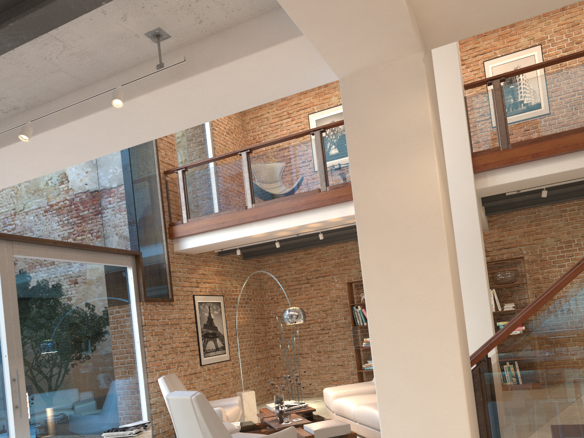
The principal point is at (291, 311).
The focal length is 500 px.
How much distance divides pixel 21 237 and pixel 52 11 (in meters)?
3.80

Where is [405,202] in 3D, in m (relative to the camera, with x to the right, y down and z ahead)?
(0.58, -0.56, 2.54)

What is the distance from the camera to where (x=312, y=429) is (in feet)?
16.5

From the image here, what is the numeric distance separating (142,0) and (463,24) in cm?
157

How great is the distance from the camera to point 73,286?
6.13 metres

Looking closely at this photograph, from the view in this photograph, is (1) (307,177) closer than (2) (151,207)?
Yes

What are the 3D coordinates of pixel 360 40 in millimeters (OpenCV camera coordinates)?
(322, -1268, 2327)

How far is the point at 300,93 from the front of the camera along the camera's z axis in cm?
1008

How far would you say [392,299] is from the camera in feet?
8.46

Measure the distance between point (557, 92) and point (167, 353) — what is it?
6.07m

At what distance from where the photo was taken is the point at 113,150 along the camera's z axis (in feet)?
11.8

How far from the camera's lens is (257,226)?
23.9 ft

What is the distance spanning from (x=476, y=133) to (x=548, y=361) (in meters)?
4.16

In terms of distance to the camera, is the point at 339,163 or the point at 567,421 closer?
the point at 567,421

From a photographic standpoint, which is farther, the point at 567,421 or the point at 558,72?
the point at 558,72

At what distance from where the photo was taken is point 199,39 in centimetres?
267

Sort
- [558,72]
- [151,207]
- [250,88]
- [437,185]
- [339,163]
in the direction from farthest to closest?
1. [151,207]
2. [339,163]
3. [558,72]
4. [250,88]
5. [437,185]

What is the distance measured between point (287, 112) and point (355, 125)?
322 inches

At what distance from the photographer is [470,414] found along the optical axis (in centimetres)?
254

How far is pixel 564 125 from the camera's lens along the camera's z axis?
221 inches

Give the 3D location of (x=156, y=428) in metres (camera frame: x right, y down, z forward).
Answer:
(-1.92, 1.66, 7.04)

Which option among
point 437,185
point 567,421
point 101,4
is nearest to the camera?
point 101,4

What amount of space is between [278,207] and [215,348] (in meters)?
2.87
